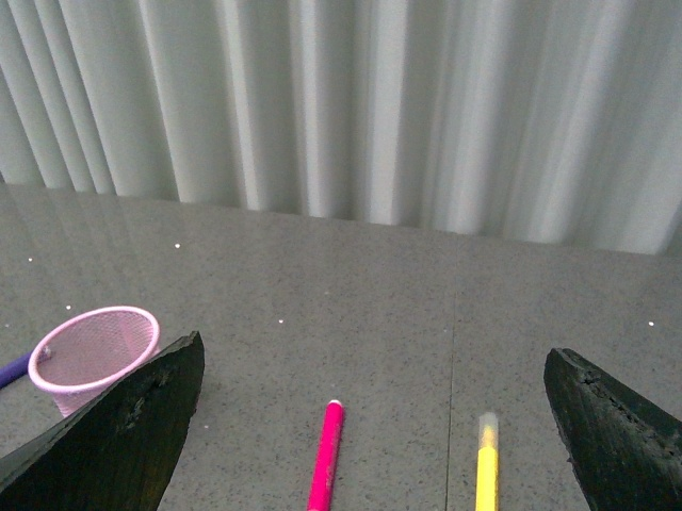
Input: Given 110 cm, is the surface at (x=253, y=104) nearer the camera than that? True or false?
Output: True
